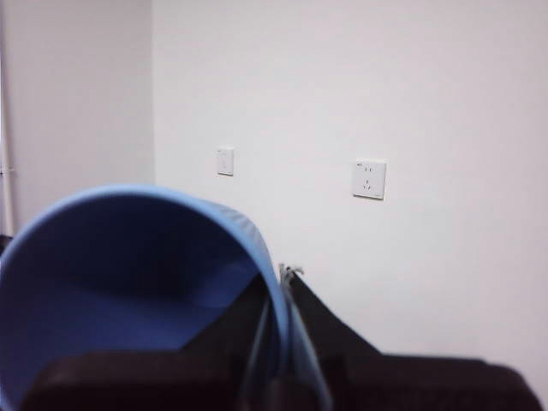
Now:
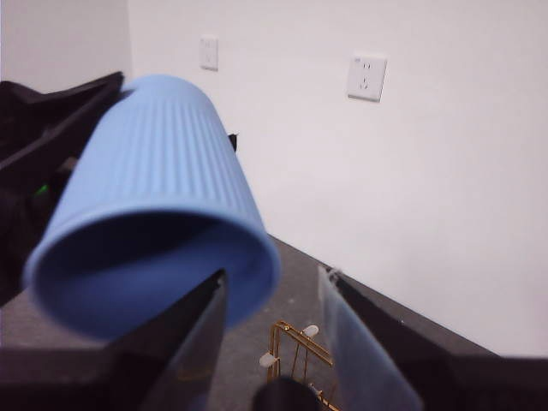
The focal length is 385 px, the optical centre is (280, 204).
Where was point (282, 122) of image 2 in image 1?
[294, 219]
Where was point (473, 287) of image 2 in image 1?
hidden
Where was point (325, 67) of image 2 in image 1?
[331, 171]
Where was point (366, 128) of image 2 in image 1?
[373, 223]
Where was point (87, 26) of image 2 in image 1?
[117, 142]
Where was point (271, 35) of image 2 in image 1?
[282, 146]
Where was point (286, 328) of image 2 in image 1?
out of view
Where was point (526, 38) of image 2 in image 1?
[507, 145]
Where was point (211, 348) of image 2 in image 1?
on the gripper
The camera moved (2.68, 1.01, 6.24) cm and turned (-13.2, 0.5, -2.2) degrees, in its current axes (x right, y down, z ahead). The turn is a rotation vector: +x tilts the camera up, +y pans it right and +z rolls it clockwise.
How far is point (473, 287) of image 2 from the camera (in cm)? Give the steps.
Same point in image 1: hidden, so can't triangulate
Depth ≈ 81.0 cm
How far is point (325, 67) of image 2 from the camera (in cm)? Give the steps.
Same point in image 1: (331, 171)
Lens distortion: small
With the camera's turn undone = (331, 171) rotated by (13.2, -0.5, 2.2) degrees = (333, 80)
Shift in y = 80 − 67 = 13 px
Pixels from centre = 80 − 204 = -124 px
Depth = (focal length × move down − pixels from centre × move ahead) / shift = (385 × 1.01 − (-124) × 6.24) / 13 = (388.85 − (-773.76)) / 13 = 1162.61 / 13 = 89.4 cm
